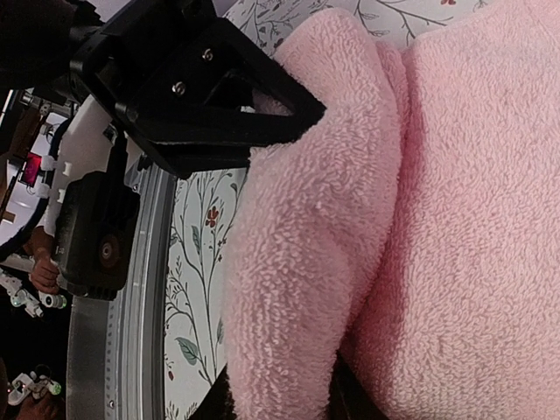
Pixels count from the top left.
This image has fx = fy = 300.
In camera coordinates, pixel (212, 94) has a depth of five inches.
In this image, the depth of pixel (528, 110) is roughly three inches.
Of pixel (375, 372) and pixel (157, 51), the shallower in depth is pixel (375, 372).
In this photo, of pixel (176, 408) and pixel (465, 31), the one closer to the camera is pixel (465, 31).
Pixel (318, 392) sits three inches from the camera.
